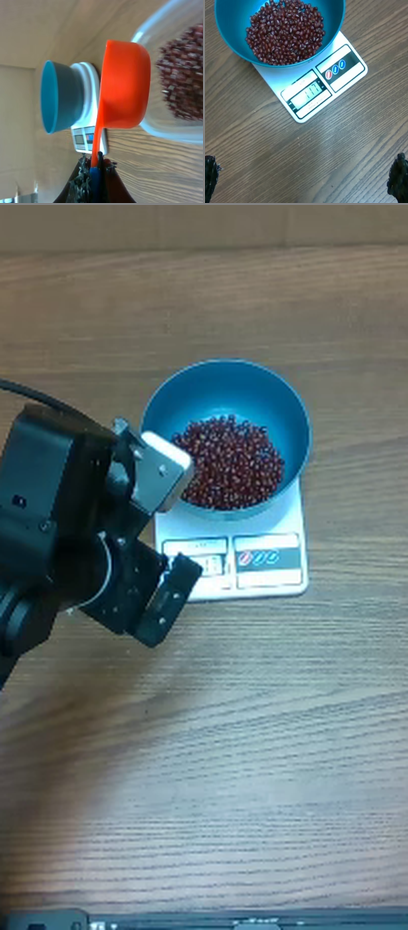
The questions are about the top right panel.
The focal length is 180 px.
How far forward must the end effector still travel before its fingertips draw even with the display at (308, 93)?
about 8.2 inches
